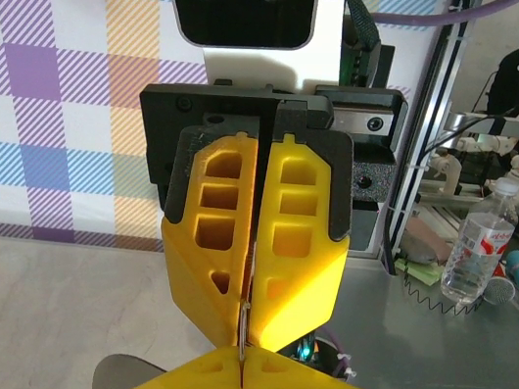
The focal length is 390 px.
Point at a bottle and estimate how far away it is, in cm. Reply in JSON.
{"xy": [486, 230], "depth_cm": 62.1}
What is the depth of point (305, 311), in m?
0.104
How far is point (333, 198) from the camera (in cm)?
11.2
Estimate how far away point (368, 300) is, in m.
0.675
